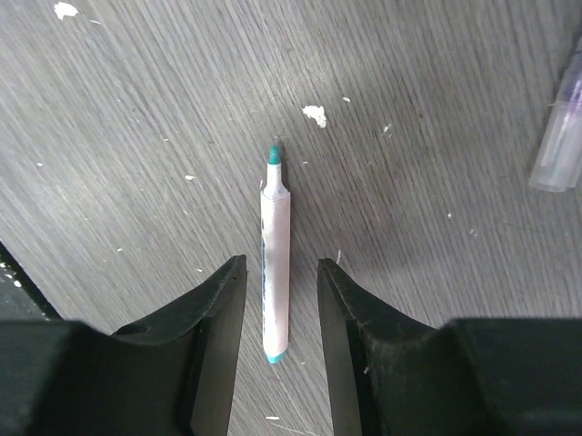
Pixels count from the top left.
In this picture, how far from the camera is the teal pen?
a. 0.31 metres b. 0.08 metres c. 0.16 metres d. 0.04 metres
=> c
